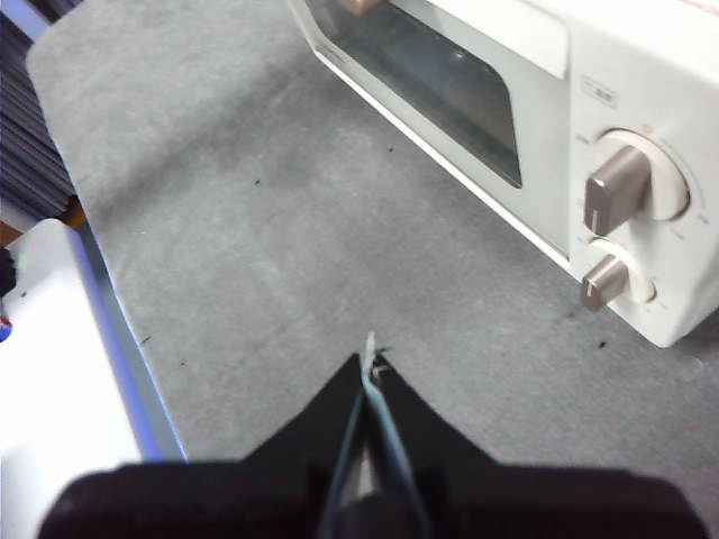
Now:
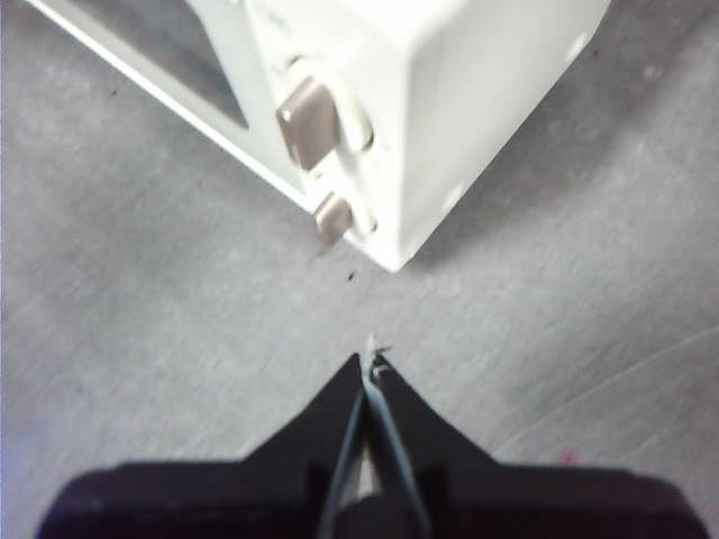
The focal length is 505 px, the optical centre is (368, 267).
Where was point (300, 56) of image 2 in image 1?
[619, 127]
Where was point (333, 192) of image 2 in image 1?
[613, 257]
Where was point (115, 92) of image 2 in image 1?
[391, 149]
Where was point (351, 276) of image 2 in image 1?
[602, 344]
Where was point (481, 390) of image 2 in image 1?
out of view
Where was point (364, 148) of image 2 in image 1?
[671, 218]
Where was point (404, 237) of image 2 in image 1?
[690, 312]
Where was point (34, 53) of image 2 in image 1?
[331, 115]
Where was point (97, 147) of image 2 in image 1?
[371, 195]
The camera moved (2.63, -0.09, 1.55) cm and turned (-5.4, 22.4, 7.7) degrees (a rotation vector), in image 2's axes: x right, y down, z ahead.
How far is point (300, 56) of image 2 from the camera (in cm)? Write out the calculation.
Match in image 1: (619, 127)
Lens distortion: small
Without the rotation = (619, 127) rotated by (5.4, -22.4, -7.7) degrees = (386, 73)
Parallax in x = 386 - 300 = 86 px
Pixels from centre = 386 - 368 = 18 px
Depth = (focal length · move right - pixels from centre · move ahead) / parallax = (505 · 2.63 - 18 · 1.55) / 86 = (1328.15 - 27.9) / 86 = 1300.25 / 86 = 15.1 cm
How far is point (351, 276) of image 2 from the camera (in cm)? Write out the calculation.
Match in image 1: (602, 344)
Lens distortion: small
Without the rotation = (602, 344) rotated by (5.4, -22.4, -7.7) degrees = (393, 274)
Parallax in x = 393 - 351 = 42 px
Pixels from centre = 393 - 368 = 25 px
Depth = (focal length · move right - pixels from centre · move ahead) / parallax = (505 · 2.63 - 25 · 1.55) / 42 = (1328.15 - 38.75) / 42 = 1289.4 / 42 = 30.7 cm
